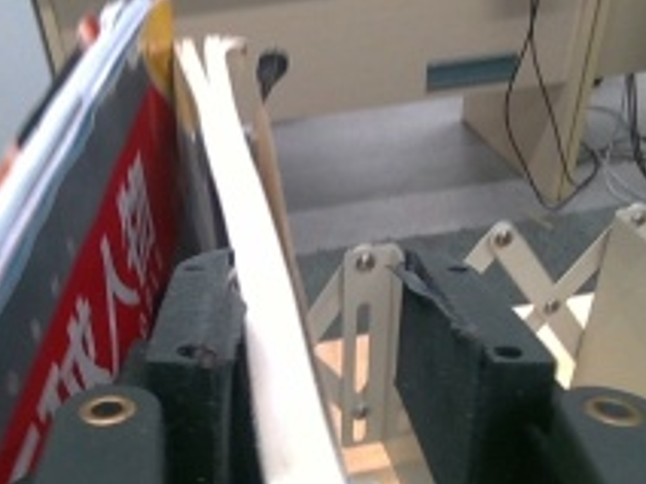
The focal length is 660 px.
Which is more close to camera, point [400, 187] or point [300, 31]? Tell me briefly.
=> The closer one is point [300, 31].
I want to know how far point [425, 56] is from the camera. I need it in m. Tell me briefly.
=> Roughly 1.53 meters.
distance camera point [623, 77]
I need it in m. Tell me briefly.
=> Around 1.97 meters.
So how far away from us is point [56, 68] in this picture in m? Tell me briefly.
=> Approximately 1.32 meters.
